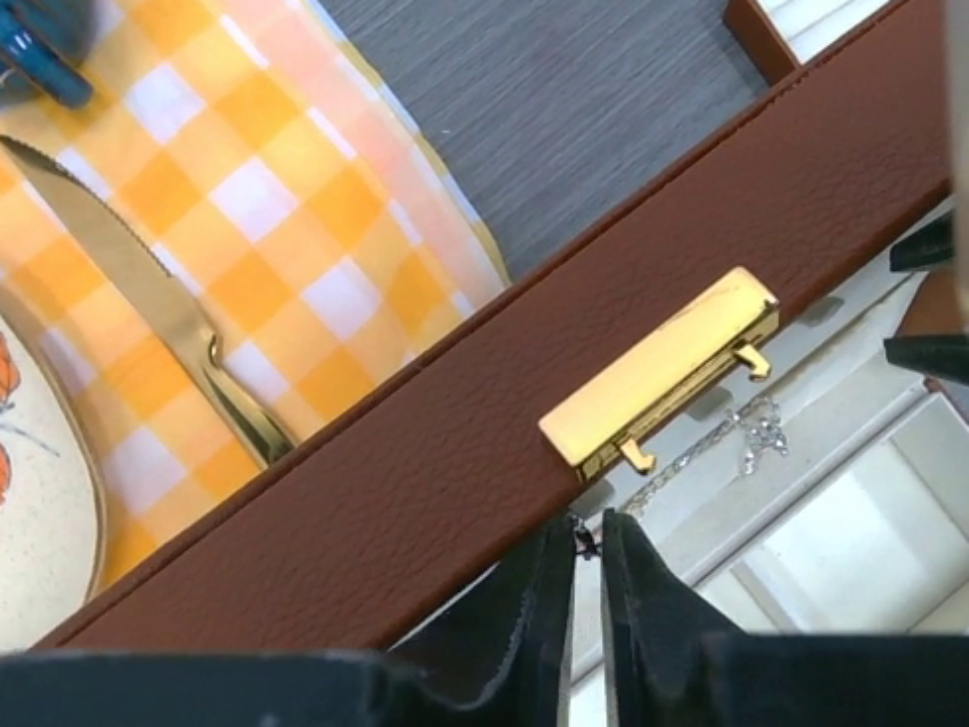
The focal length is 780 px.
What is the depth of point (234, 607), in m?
0.121
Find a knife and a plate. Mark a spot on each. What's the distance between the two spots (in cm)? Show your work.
Knife: at (185, 327), depth ≈ 30.1 cm
Plate: at (8, 466), depth ≈ 28.3 cm
Difference across the image ≈ 7.8 cm
Depth difference = 30.1 - 28.3 = 1.8 cm
Total distance = sqrt(difference across the image^2 + depth difference^2) = sqrt(7.8^2 + 1.8^2) = 8.0 cm
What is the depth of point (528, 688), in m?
0.069
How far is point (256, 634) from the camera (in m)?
0.119
